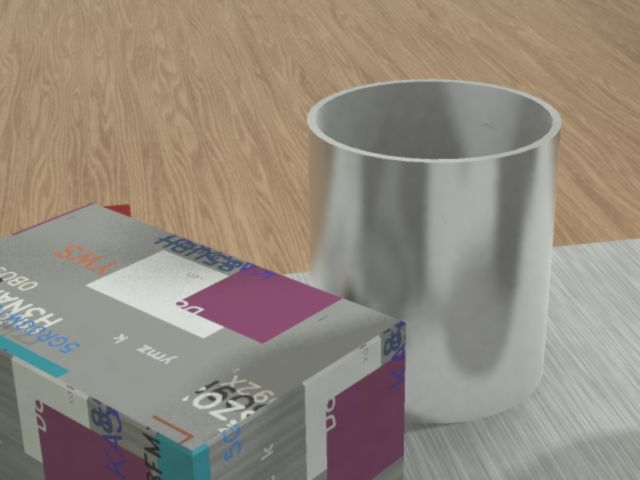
In camera coordinates, the mug at (441, 231) has a depth of 0.40 meters.
Of pixel (54, 452) and pixel (131, 137), the one nearer the lens is pixel (54, 452).
From the viewpoint of this photo, pixel (148, 22) is 4.04 meters away.
Pixel (576, 194) has a depth from the camera of 2.61 meters.
Measured point to point, the mug at (441, 231) and pixel (307, 332) are 0.12 meters apart.
The range from the camera to pixel (252, 30) is 3.92 meters.
Of pixel (570, 124) and pixel (307, 332), the one sitting further away is pixel (570, 124).
A string stretched from pixel (131, 137) to pixel (54, 452) would measure 2.76 meters.
